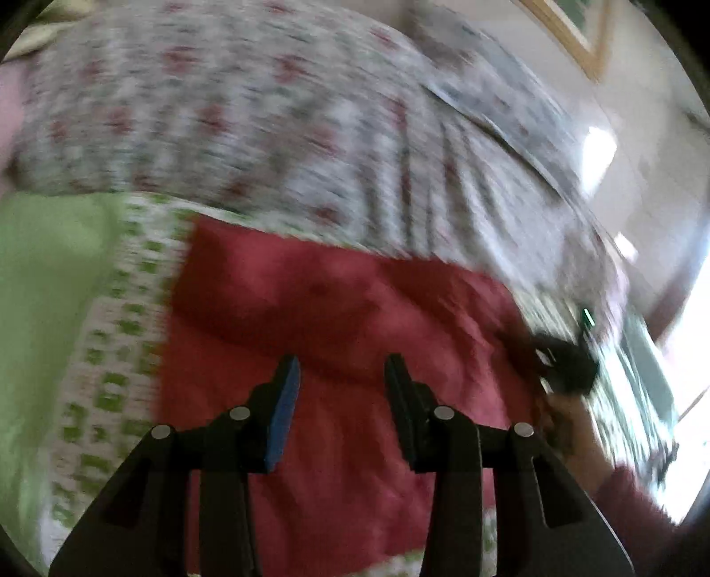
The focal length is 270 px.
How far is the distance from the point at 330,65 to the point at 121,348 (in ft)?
1.318

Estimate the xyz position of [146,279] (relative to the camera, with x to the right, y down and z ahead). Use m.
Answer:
(-0.258, -0.014, 0.293)

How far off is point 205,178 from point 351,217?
215mm

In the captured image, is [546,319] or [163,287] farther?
[546,319]

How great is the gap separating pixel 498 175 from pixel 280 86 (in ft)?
1.335

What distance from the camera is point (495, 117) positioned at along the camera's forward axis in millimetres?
336

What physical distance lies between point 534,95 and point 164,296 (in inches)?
26.91

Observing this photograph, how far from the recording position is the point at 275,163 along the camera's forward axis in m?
0.310

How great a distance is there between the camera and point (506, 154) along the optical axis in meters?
0.408

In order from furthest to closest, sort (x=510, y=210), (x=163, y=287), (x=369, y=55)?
1. (x=510, y=210)
2. (x=163, y=287)
3. (x=369, y=55)

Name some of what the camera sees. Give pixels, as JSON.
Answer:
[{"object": "red garment", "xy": [337, 310]}]

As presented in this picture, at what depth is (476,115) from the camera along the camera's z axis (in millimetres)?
333

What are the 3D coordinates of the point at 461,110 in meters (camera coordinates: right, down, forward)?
(0.185, -0.278, 0.325)

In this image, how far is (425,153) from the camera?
0.344 m

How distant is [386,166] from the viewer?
1.124 ft

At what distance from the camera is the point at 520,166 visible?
432 mm

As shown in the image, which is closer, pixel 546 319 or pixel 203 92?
pixel 203 92

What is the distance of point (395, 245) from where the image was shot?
44.4 cm
